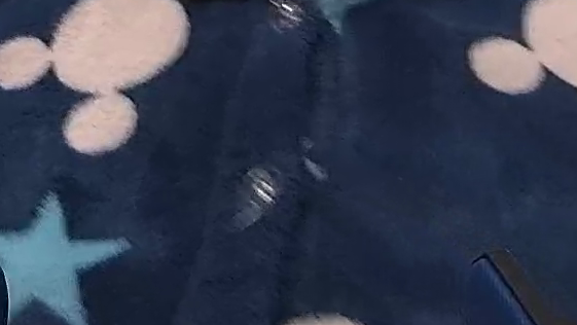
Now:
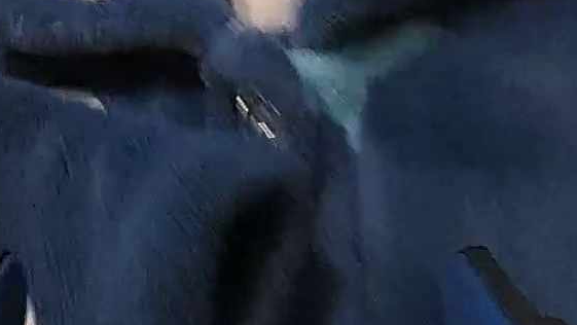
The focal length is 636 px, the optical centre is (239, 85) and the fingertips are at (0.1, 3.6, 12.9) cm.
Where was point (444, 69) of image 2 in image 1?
[390, 7]
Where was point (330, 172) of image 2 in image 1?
[324, 42]
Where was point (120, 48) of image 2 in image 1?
out of view
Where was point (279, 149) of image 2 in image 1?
[298, 27]
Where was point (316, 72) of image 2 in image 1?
out of view
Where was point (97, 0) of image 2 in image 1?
out of view
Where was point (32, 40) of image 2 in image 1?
out of view
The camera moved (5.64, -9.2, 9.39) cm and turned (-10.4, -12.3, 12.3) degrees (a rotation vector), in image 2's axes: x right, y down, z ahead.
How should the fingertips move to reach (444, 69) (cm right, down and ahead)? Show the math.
In image 1: (390, 7)
Lens distortion: small
Corrected for the turn = (390, 7) rotated by (10.4, 12.3, -12.3) degrees = (518, -176)
Parallax in y = -176 - 69 = -245 px
Pixels from centre = -176 - 85 = -261 px
Depth = (focal length · move down - pixels from centre · move ahead) / parallax = (636 · (-9.2) - (-261) · 9.39) / (-245) = (-5851.2 - (-2450.79)) / (-245) = -3400.41 / (-245) = 13.9 cm
Right of the camera ≈ 4.7 cm
Down from the camera ≈ -0.4 cm
Offset = (right, down, depth) - fingertips = (4.7, -0.4, 13.9) - (0.1, 3.6, 12.9) = (4.6, -4.0, 1.0) cm
If I closed now, would that point be between the fingertips? no
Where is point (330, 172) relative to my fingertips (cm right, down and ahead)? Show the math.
In image 1: (324, 42)
Lens distortion: small
Corrected for the turn = (324, 42) rotated by (10.4, 12.3, -12.3) degrees = (449, -116)
Parallax in y = -116 - 172 = -288 px
Pixels from centre = -116 - 85 = -201 px
Depth = (focal length · move down - pixels from centre · move ahead) / parallax = (636 · (-9.2) - (-201) · 9.39) / (-288) = (-5851.2 - (-1887.39)) / (-288) = -3963.81 / (-288) = 13.8 cm
Right of the camera = (x - centre x) · depth / focal length = (330 - 239) · 13.8 / 636 = 2.0 cm
Down from the camera = (y - centre y) · depth / focal length = (172 - 85) · 13.8 / 636 = 1.9 cm
Offset = (right, down, depth) - fingertips = (2.0, 1.9, 13.8) - (0.1, 3.6, 12.9) = (1.9, -1.7, 0.9) cm
If I closed now, would that point be between the fingertips? maybe
